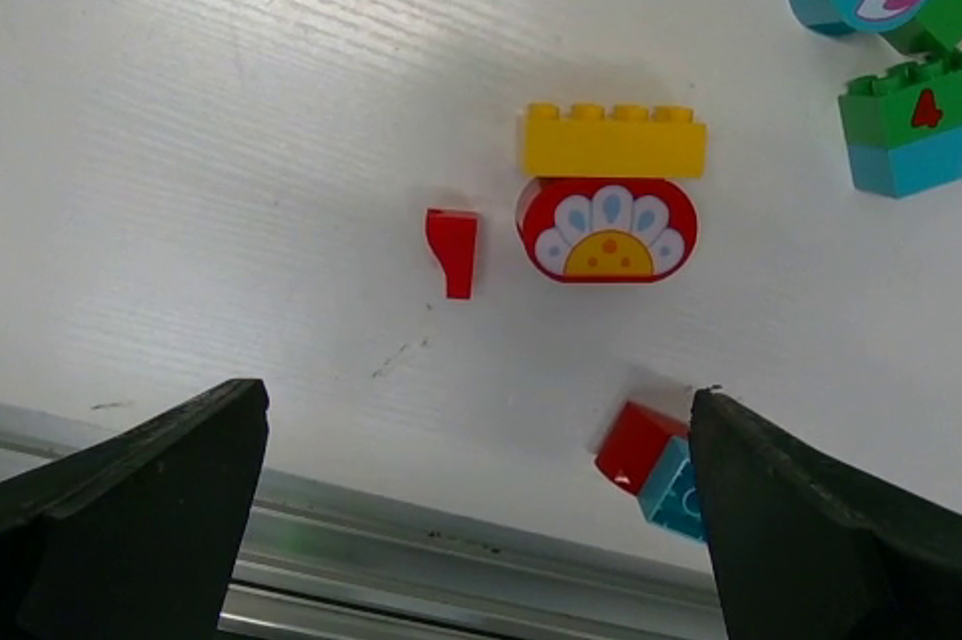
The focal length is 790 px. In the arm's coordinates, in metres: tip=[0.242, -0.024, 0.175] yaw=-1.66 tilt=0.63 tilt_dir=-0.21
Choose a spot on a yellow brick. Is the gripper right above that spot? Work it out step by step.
Yellow brick: pixel (631, 140)
Going straight down, the gripper lands at: (455, 255)
Error right in the picture ≈ 0.061 m
Error up in the picture ≈ 0.044 m
Picture right, in the arm's axes = (cos(yaw), sin(yaw)) = (cos(-1.66), sin(-1.66)) = (-0.089, -0.996)
Picture up, in the arm's axes = (-sin(yaw), cos(yaw)) = (0.996, -0.089)
Move = error right × picture right + error up × picture up = 0.061 × (-0.089, -0.996) + 0.044 × (0.996, -0.089) = (0.038, -0.065) m
Goal = tip + move = (0.242, -0.024) + (0.038, -0.065) = (0.280, -0.089) m
Distance to move = √(0.038² + (-0.065)²) = 0.075 m
Lined up (within 0.02 m)? 0.075 ≥ 0.02, so no
